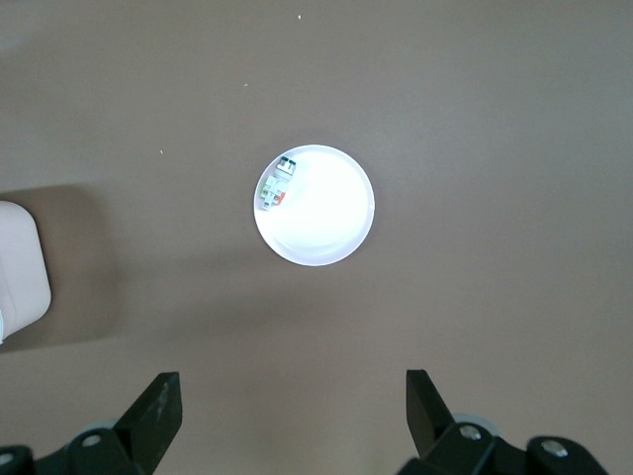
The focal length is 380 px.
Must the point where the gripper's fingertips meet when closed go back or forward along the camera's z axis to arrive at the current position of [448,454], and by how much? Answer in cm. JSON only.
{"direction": "back", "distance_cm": 6.8}

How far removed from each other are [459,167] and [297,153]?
25.2 cm

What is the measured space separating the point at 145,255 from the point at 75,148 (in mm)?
200

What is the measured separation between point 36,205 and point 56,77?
8.00 inches

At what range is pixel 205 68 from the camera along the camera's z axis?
1.908 ft

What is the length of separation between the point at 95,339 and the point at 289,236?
0.370m

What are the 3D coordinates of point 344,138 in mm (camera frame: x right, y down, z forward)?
(40, -156, 590)

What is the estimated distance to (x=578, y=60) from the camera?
57.1 centimetres

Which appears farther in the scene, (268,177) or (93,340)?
(93,340)

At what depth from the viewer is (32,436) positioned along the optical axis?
2.148 feet

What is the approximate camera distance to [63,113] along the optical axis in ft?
1.945

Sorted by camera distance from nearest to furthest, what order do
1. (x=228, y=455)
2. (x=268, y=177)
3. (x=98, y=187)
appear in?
(x=268, y=177)
(x=98, y=187)
(x=228, y=455)

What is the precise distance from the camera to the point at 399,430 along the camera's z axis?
0.642m

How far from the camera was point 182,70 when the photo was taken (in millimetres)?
583

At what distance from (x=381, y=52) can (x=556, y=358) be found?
0.564 metres

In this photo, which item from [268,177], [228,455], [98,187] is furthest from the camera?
[228,455]

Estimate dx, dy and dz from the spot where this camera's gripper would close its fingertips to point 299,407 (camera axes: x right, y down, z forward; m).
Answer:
(-0.022, 0.222, 0.476)

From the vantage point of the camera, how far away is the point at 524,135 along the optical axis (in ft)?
1.917

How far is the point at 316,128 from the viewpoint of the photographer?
0.589 meters

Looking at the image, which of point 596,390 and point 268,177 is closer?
point 268,177

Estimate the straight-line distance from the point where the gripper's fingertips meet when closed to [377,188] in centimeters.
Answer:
46.7

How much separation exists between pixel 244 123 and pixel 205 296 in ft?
0.928

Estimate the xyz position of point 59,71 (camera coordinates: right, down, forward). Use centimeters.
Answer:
(-40.0, -25.9, 58.6)

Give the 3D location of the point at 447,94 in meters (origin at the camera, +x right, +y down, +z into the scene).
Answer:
(0.196, -0.220, 0.580)

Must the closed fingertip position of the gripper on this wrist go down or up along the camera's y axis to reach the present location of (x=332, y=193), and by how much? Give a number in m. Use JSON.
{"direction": "up", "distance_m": 0.131}

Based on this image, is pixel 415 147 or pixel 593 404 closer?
pixel 415 147

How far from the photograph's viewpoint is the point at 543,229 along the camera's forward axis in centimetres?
60.0
